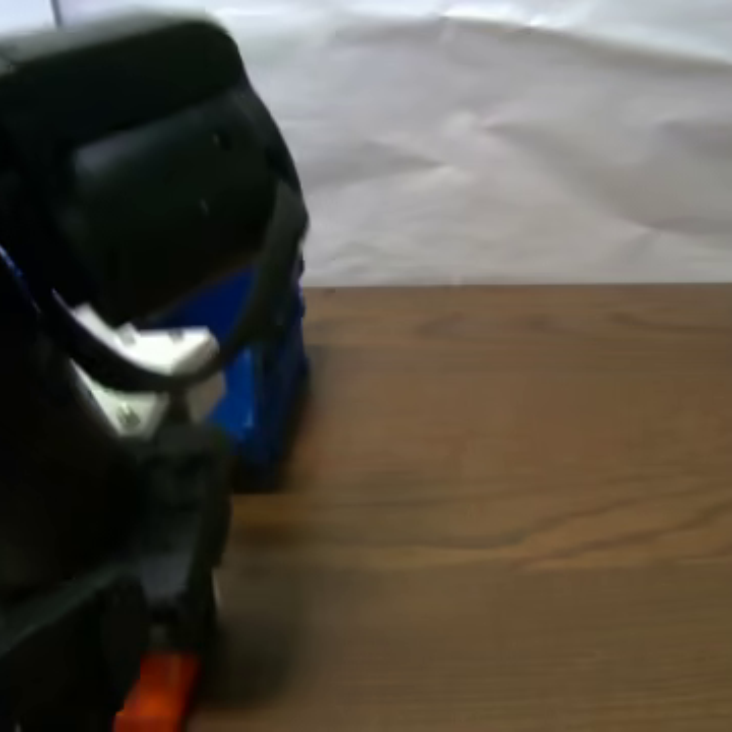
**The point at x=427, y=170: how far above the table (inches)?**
4.2

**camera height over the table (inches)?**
9.7

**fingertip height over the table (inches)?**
6.7

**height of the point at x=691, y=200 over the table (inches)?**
3.2

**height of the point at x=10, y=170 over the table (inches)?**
8.3

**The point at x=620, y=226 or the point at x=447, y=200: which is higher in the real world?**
point at x=447, y=200

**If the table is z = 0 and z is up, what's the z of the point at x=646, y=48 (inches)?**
7.9

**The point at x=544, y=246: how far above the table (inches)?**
1.6

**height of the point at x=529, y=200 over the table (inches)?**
3.2

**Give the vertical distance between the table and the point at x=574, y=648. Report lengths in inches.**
0.0

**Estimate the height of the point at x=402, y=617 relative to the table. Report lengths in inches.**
0.0

